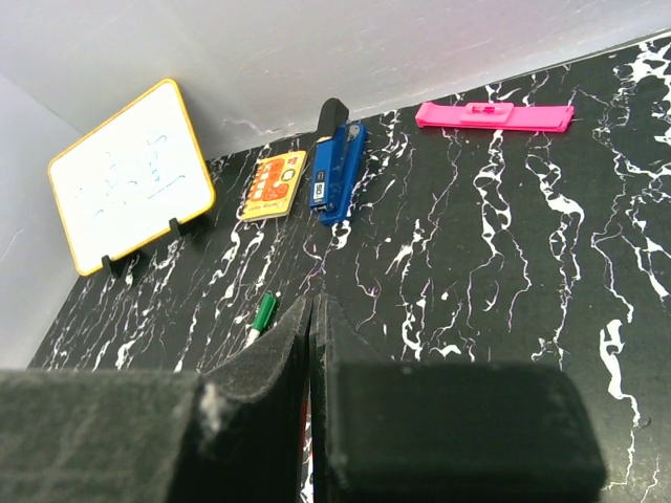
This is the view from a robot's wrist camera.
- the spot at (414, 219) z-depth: 409 mm
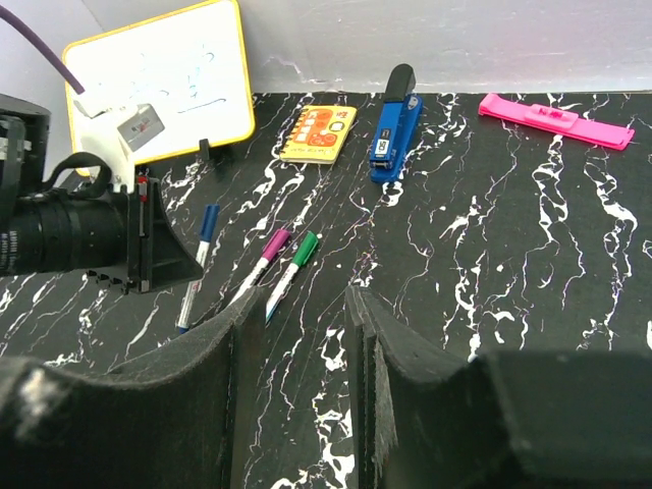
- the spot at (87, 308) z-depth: 482 mm
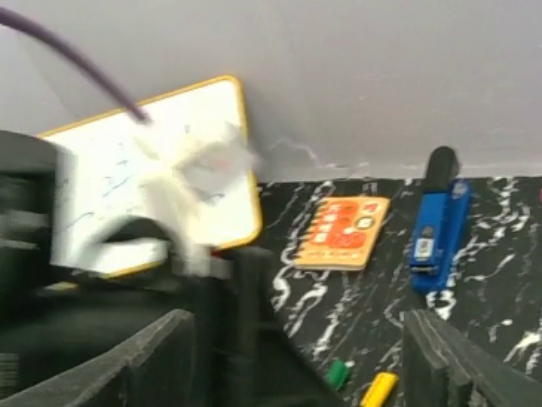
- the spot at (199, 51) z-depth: 721 mm
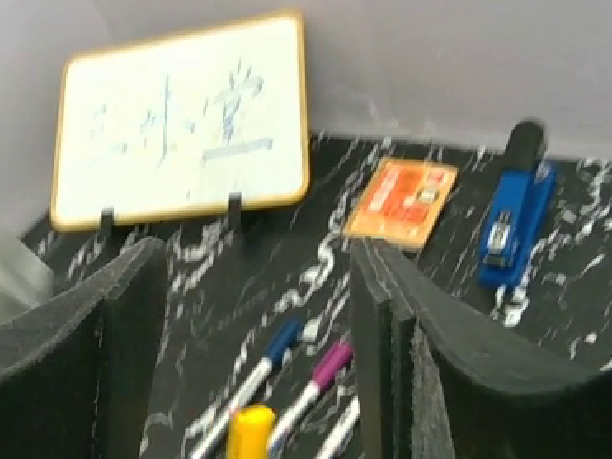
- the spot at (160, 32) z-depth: 809 mm
